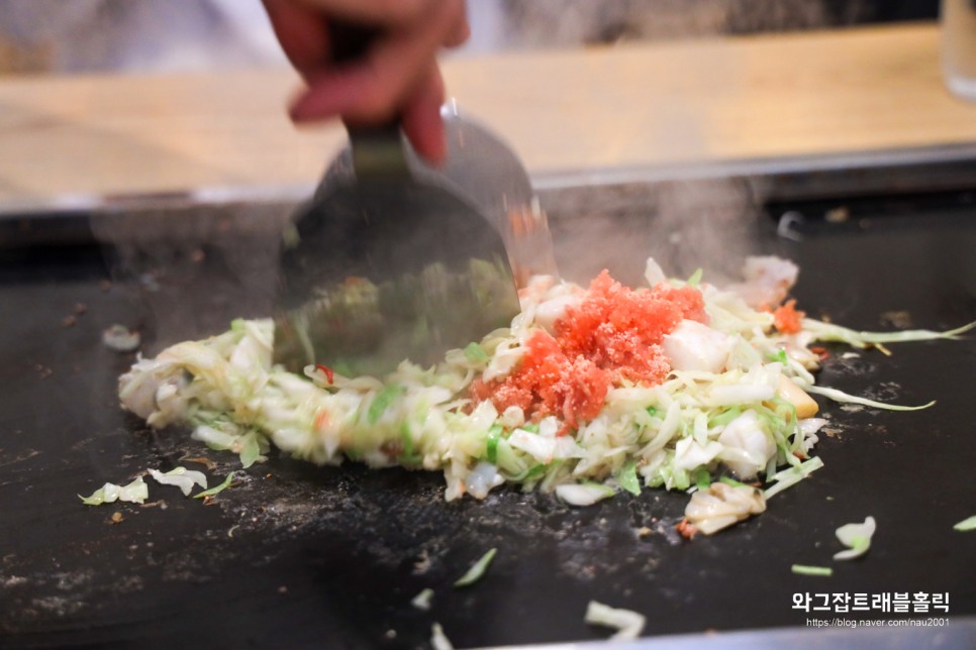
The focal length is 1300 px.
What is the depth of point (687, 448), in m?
0.530
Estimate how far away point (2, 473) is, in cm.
55.9
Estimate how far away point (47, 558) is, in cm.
50.9
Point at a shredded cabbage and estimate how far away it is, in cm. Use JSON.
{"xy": [519, 446], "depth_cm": 53.0}
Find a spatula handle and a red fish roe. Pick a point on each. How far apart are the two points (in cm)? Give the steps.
Spatula handle: at (369, 138), depth ≈ 53.4 cm
Red fish roe: at (594, 351), depth ≈ 56.3 cm
Difference across the image ≈ 13.0 cm
Depth difference = 56.3 − 53.4 = 2.9 cm
Total distance = √(difference across the image² + depth difference²) = √(13.0² + 2.9²) = 13.3 cm
